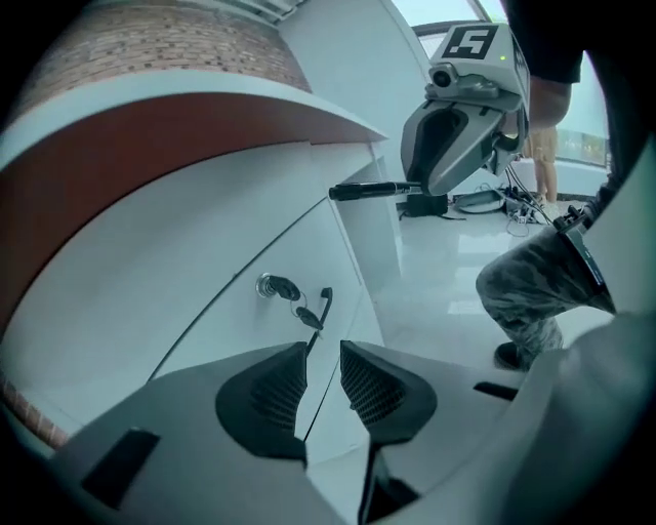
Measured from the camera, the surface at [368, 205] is 70 centimetres away.
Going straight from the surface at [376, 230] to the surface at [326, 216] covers 61 centimetres.
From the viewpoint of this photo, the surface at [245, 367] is 6 centimetres away.
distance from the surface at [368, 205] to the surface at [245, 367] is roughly 75 centimetres
